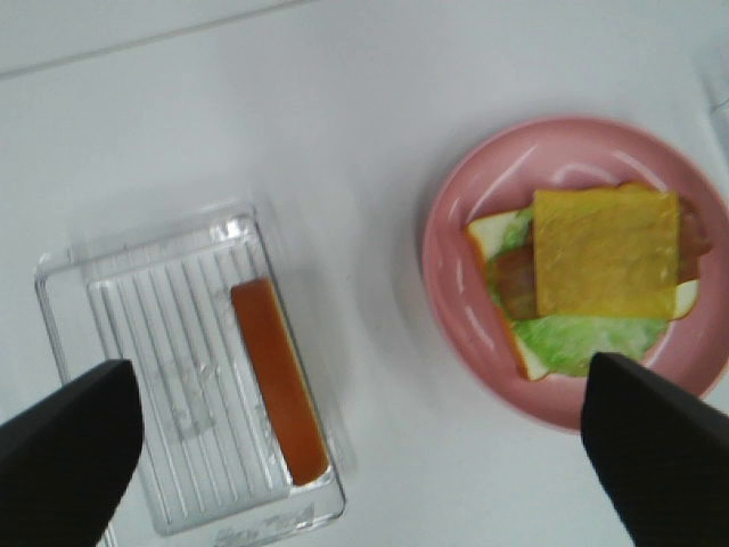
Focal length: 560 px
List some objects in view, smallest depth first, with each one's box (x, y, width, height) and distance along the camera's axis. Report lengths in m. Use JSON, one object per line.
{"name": "brown bacon strip", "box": [490, 198, 222, 122], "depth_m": 0.351}
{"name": "green lettuce leaf", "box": [498, 206, 169, 170], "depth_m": 0.352}
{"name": "yellow cheese slice", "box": [534, 188, 145, 131], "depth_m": 0.352}
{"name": "clear plastic tray", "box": [36, 207, 309, 340], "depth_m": 0.361}
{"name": "white bread slice", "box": [466, 210, 232, 171], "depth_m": 0.362}
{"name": "pink plate", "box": [423, 117, 306, 311], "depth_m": 0.387}
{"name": "clear plastic tray", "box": [699, 41, 30, 156], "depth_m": 0.414}

